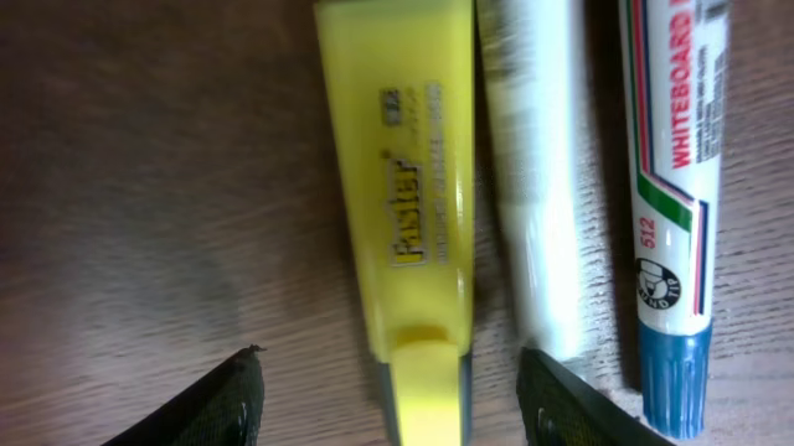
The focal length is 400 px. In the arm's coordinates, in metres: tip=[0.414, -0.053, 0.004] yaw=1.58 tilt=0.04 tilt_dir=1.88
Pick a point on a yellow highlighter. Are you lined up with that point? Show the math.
Yellow highlighter: at (403, 186)
Where the gripper would land: (392, 369)
Offset right in the image ≈ 0.001 m
Offset up in the image ≈ 0.046 m
Image right, in the arm's axes = (cos(yaw), sin(yaw)) = (cos(1.58), sin(1.58)) = (-0.009, 1.000)
Image up, in the arm's axes = (-sin(yaw), cos(yaw)) = (-1.000, -0.009)
Move = offset right * image right + offset up * image up = 0.001 * (-0.009, 1.000) + 0.046 * (-1.000, -0.009) = (-0.046, 0.001) m
Goal = tip + move = (0.414, -0.053) + (-0.046, 0.001) = (0.368, -0.052) m
Length of the move = sqrt((-0.046)^2 + 0.001^2) = 0.046 m
Lined up (within 0.02 m)? 0.046 >= 0.02, so no
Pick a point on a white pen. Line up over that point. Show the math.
White pen: at (534, 186)
Where the gripper would land: (392, 369)
Offset right in the image ≈ 0.026 m
Offset up in the image ≈ 0.045 m
Image right, in the arm's axes = (cos(yaw), sin(yaw)) = (cos(1.58), sin(1.58)) = (-0.009, 1.000)
Image up, in the arm's axes = (-sin(yaw), cos(yaw)) = (-1.000, -0.009)
Move = offset right * image right + offset up * image up = 0.026 * (-0.009, 1.000) + 0.045 * (-1.000, -0.009) = (-0.045, 0.026) m
Goal = tip + move = (0.414, -0.053) + (-0.045, 0.026) = (0.369, -0.027) m
Length of the move = sqrt((-0.045)^2 + 0.026^2) = 0.052 m
Lined up already (within 0.02 m)? 0.052 >= 0.02, so no
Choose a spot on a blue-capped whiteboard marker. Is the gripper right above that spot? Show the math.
Blue-capped whiteboard marker: at (670, 186)
Where the gripper would land: (392, 369)
Offset right in the image ≈ 0.052 m
Offset up in the image ≈ 0.046 m
Image right, in the arm's axes = (cos(yaw), sin(yaw)) = (cos(1.58), sin(1.58)) = (-0.009, 1.000)
Image up, in the arm's axes = (-sin(yaw), cos(yaw)) = (-1.000, -0.009)
Move = offset right * image right + offset up * image up = 0.052 * (-0.009, 1.000) + 0.046 * (-1.000, -0.009) = (-0.046, 0.052) m
Goal = tip + move = (0.414, -0.053) + (-0.046, 0.052) = (0.368, -0.001) m
Length of the move = sqrt((-0.046)^2 + 0.052^2) = 0.069 m
Lined up (within 0.02 m)? 0.069 >= 0.02, so no
